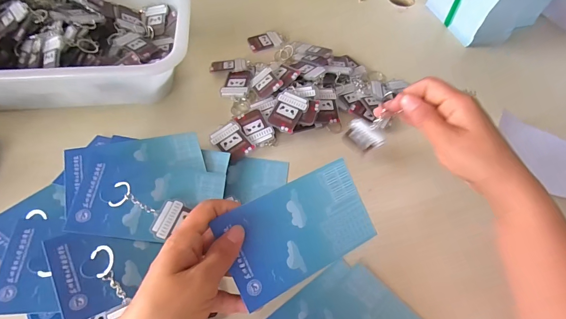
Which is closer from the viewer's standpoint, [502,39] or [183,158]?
[183,158]

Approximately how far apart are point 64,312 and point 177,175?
0.15 meters

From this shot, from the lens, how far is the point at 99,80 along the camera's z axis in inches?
14.81

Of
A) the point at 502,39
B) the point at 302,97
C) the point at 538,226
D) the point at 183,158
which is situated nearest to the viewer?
the point at 538,226

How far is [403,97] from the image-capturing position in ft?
1.00

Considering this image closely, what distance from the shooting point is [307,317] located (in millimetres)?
291

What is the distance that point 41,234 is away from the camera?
0.943 feet

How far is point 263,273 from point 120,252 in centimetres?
13.2

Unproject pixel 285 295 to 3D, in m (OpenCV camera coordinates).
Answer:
(0.002, 0.125, 0.302)

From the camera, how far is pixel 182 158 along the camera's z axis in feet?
1.19

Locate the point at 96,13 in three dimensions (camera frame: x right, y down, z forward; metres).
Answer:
(-0.265, -0.207, 0.466)

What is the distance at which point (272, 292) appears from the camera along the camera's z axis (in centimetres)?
26.5

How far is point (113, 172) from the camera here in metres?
0.32

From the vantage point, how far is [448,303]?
311 mm

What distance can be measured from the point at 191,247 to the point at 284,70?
295 mm

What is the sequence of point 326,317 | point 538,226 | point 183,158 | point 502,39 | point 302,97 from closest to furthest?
point 538,226 → point 326,317 → point 183,158 → point 302,97 → point 502,39

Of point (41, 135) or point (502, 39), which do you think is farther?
point (502, 39)

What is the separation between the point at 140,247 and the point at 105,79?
0.662 ft

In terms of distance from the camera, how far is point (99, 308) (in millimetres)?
261

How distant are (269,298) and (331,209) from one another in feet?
0.30

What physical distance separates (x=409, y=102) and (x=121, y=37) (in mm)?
402

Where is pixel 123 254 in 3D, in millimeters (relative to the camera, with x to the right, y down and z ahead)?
(-142, 85, 291)

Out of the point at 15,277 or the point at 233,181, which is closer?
the point at 15,277
